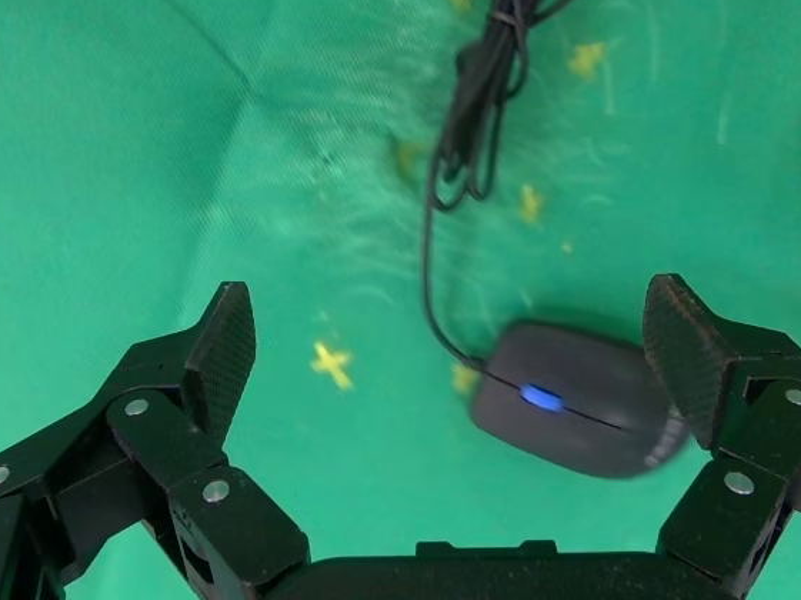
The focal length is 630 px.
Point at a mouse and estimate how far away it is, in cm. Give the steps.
Position in the image: (577, 402)
Opposite edges: (563, 466), (603, 336)
Apparent size = sqrt((603 - 563)^2 + (466 - 336)^2) = 136 px
Physical size: about 6.1 cm
Distance = focal length * physical size / apparent size = 630 * 6.1 / 136 = 28.3 cm
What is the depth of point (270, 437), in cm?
26.0
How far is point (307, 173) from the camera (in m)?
0.23
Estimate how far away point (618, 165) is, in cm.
25.7
